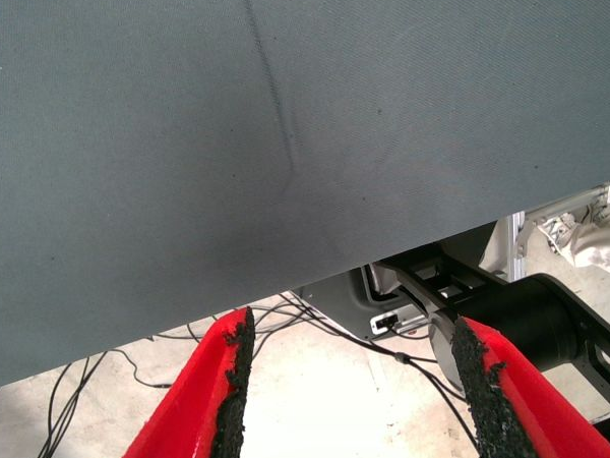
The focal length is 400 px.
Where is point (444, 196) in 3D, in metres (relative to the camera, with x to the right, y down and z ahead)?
(0.079, -0.018, 0.221)

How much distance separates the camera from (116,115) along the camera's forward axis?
0.558ft

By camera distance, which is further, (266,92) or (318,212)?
(318,212)

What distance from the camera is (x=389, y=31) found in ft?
0.584

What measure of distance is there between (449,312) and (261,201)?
16.87 inches

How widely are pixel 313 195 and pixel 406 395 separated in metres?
1.796

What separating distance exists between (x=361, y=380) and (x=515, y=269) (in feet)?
2.513

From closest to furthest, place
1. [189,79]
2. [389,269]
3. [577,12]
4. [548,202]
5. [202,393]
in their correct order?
[202,393] < [189,79] < [577,12] < [548,202] < [389,269]

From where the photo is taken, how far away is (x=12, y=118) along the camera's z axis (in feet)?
0.537

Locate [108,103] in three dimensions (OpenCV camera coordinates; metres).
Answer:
(-0.082, -0.053, 0.168)

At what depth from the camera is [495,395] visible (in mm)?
70

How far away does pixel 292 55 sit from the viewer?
6.85 inches

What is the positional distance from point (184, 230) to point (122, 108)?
6.2 cm

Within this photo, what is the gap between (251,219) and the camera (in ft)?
0.664

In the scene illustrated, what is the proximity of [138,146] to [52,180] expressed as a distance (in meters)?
0.041

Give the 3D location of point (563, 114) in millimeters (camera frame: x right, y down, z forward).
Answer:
(145, -64, 215)

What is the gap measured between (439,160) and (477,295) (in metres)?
0.421

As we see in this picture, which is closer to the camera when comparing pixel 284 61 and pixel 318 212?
pixel 284 61

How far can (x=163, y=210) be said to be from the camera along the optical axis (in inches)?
7.53

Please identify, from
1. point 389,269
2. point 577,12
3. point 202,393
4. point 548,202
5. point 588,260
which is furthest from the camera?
point 588,260

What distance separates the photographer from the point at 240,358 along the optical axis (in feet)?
0.266

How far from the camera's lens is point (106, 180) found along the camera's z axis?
0.180 meters

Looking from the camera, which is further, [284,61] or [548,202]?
[548,202]
